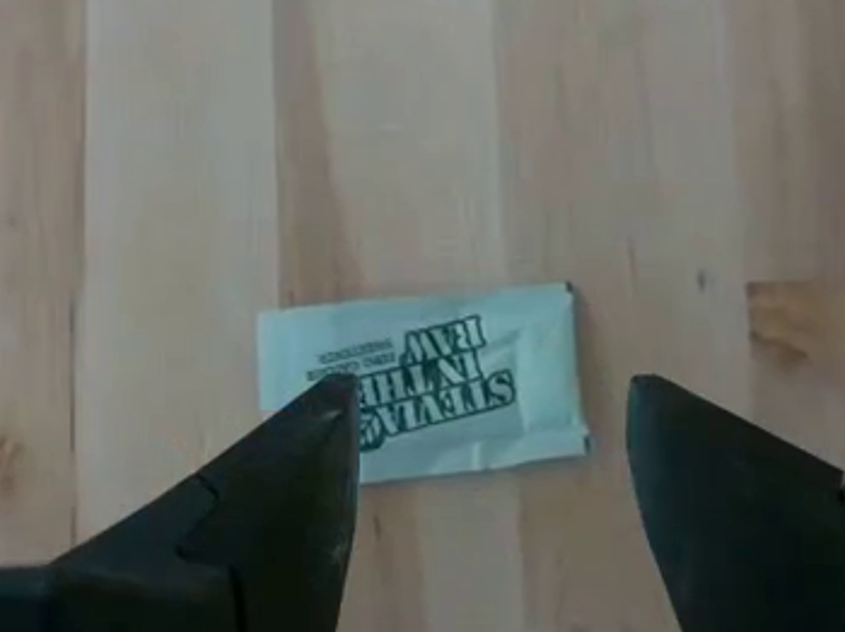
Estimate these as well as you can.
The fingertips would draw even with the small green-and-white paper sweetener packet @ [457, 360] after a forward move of 39 mm.
